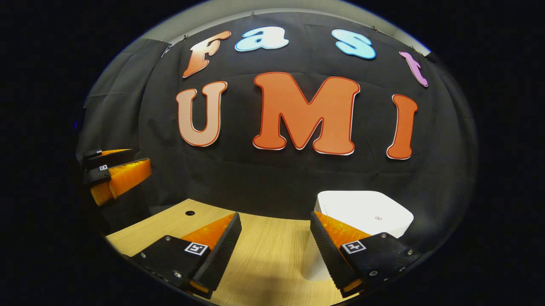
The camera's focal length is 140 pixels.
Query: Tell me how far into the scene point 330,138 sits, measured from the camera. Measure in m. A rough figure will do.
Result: 0.42 m
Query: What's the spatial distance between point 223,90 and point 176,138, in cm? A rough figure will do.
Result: 35 cm
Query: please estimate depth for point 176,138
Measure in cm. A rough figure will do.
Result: 52 cm
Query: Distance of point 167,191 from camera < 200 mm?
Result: no
